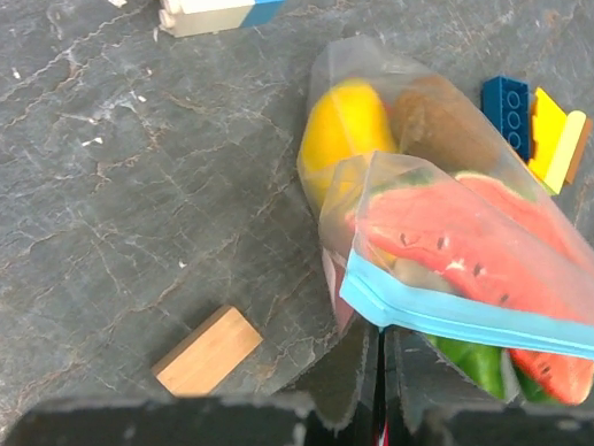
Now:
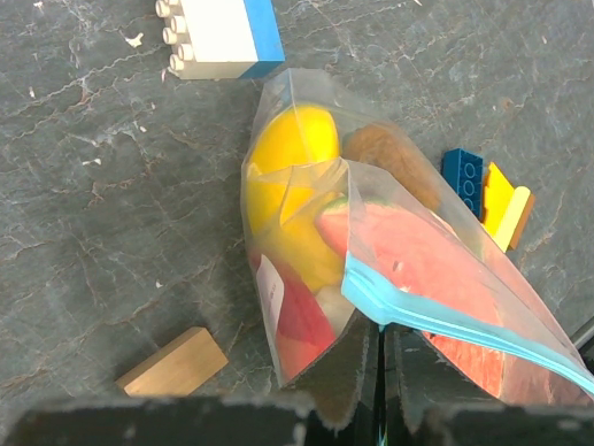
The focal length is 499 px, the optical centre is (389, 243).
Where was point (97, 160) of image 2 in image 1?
[97, 139]
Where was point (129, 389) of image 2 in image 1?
[162, 376]
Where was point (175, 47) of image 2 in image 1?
[162, 1]
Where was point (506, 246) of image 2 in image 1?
[560, 182]
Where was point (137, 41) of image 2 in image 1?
[121, 0]
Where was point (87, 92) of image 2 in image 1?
[76, 65]
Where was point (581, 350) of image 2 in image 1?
out of view
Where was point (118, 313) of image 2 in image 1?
[144, 298]
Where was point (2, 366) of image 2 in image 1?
[35, 363]
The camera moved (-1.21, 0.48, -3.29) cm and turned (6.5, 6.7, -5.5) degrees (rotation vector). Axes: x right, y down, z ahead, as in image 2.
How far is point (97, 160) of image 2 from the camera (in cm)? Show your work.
Match in image 1: (97, 139)
Lens distortion: small
Without the rotation = (97, 139) rotated by (-6.5, -6.7, 5.5) degrees = (30, 159)
Disparity in x = 30 - 97 = -67 px
Pixels from centre = 30 - 389 = -359 px
Depth = (focal length * move right - pixels from centre * move ahead) / disparity = (499 * (-1.21) - (-359) * (-3.29)) / (-67) = (-603.79 - 1181.11) / (-67) = -1784.9 / (-67) = 26.6 cm
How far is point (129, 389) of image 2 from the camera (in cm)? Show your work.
Match in image 1: (162, 376)
Lens distortion: small
Without the rotation = (162, 376) rotated by (-6.5, -6.7, 5.5) degrees = (61, 422)
Disparity in x = 61 - 129 = -68 px
Pixels from centre = 61 - 389 = -328 px
Depth = (focal length * move right - pixels from centre * move ahead) / disparity = (499 * (-1.21) - (-328) * (-3.29)) / (-68) = (-603.79 - 1079.12) / (-68) = -1682.91 / (-68) = 24.7 cm
